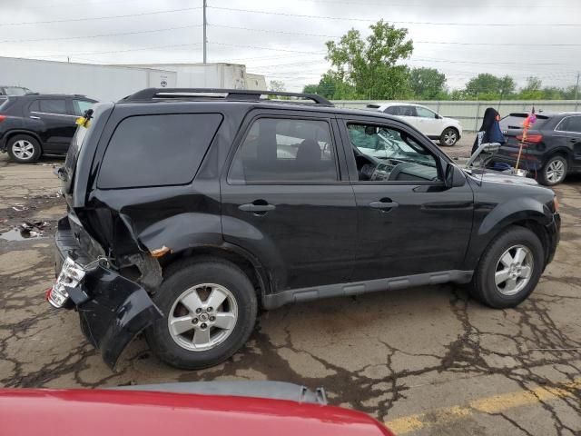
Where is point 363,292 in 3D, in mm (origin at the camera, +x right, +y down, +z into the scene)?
(581, 596, 3551)

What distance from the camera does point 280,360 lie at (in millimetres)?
3264

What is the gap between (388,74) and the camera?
3616 cm

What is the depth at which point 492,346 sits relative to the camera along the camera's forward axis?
11.5 feet

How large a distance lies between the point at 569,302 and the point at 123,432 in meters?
4.46

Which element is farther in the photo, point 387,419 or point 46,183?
point 46,183

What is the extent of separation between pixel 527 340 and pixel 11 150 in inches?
478

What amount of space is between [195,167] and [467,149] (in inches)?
659

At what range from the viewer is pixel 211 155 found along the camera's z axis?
3.01m

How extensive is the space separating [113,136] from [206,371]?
1.69 m

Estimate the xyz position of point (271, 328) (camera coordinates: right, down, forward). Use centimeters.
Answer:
(-16, 92, 372)

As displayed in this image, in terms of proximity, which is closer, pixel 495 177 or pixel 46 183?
pixel 495 177

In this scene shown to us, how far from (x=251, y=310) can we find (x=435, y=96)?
6636 cm

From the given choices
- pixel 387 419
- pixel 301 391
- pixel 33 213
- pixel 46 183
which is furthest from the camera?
pixel 46 183

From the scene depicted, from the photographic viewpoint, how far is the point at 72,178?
2.96 meters

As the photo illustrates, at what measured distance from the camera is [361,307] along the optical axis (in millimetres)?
4105

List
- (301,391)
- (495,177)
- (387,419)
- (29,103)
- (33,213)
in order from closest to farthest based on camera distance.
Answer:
(301,391) → (387,419) → (495,177) → (33,213) → (29,103)

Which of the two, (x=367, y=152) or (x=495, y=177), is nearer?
(x=495, y=177)

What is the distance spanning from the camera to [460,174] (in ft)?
12.1

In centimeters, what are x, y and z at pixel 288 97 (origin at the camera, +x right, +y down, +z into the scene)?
(-2, -110, 407)

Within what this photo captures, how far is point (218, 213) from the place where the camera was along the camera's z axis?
9.70 ft

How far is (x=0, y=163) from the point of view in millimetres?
11656

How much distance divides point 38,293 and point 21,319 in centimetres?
50
